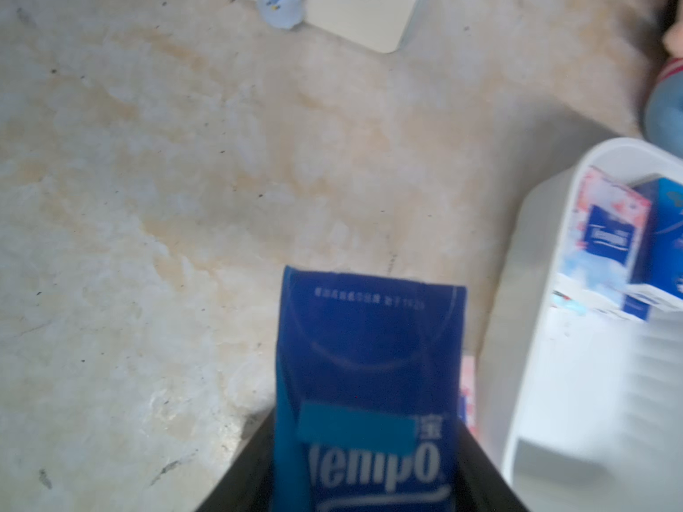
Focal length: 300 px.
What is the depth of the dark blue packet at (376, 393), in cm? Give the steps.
Physical size: about 4.1 cm
Edges: (276, 389), (459, 398)
Apparent size = sqrt((459 - 276)^2 + (398 - 389)^2) = 183 px
Depth = focal length * physical size / apparent size = 300 * 4.1 / 183 = 6.7 cm
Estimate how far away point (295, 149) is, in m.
0.215
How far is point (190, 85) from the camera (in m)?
0.205
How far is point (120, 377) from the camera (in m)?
0.184
